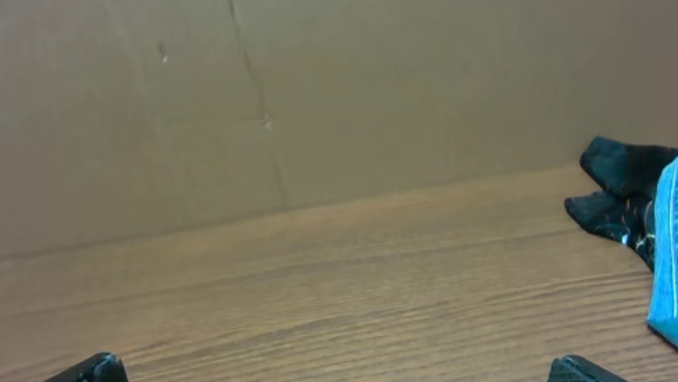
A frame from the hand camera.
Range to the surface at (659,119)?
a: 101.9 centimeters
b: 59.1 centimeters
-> b
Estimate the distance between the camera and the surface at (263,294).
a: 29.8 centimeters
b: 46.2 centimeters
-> b
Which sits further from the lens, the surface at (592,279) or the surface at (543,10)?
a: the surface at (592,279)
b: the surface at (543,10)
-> b
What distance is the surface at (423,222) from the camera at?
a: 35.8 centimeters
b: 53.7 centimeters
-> b
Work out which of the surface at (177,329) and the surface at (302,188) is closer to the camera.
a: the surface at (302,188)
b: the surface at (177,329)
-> b
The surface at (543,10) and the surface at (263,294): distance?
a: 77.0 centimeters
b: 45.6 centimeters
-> b
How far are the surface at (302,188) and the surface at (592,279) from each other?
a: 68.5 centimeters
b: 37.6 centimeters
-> b
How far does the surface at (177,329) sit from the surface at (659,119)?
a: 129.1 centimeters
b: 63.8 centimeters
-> b
